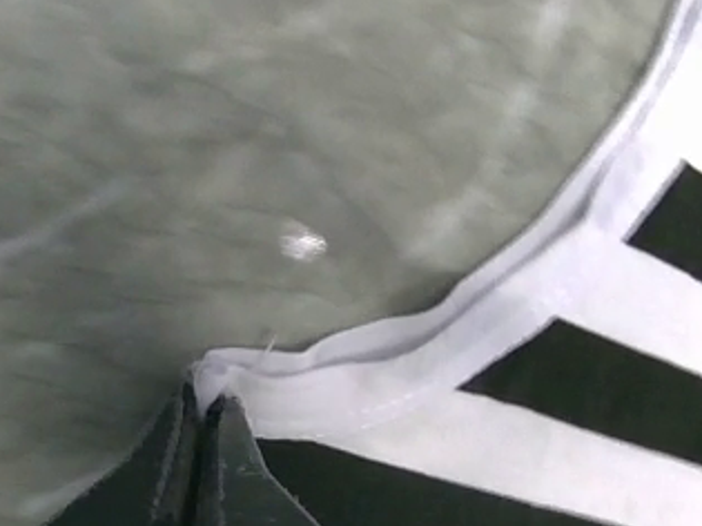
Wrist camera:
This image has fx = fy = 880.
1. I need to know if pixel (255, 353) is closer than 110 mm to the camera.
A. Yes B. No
B.
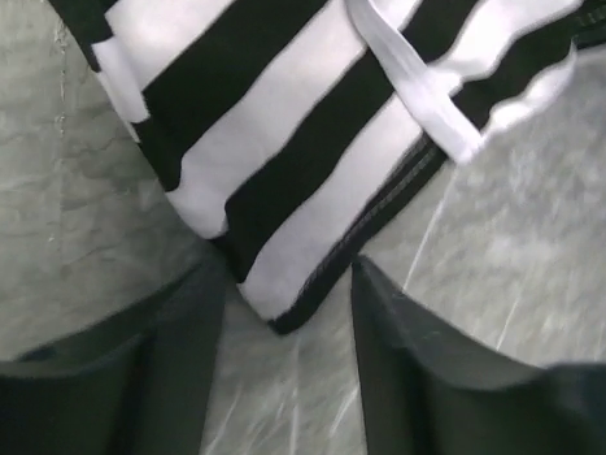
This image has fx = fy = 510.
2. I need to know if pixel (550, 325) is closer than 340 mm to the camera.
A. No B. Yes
B.
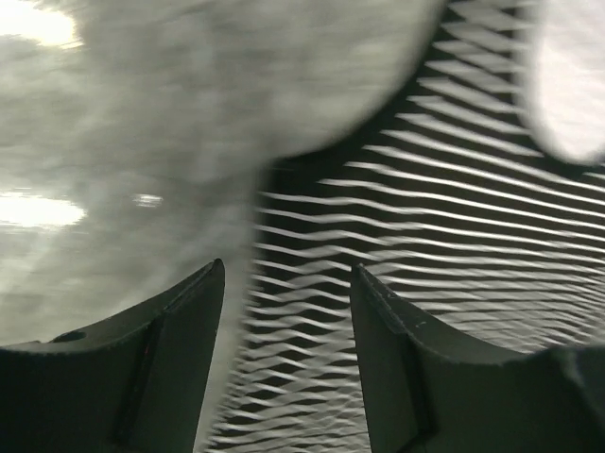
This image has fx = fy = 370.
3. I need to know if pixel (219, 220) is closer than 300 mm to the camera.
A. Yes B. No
A.
